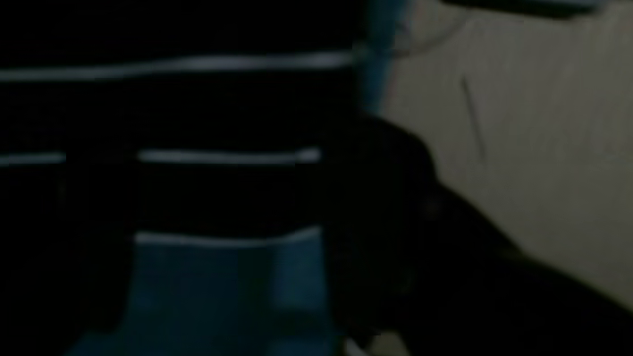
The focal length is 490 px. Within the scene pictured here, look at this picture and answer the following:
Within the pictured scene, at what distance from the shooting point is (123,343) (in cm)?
17.3

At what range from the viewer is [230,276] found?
0.522 ft

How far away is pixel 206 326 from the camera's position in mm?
165

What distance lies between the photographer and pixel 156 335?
0.554 ft

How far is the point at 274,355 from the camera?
169 millimetres

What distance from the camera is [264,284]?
16.0 centimetres

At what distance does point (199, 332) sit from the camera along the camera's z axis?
0.17m

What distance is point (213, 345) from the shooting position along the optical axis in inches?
6.60

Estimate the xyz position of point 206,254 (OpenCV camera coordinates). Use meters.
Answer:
(-0.037, 0.025, 0.156)

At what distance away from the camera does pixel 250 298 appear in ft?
0.53
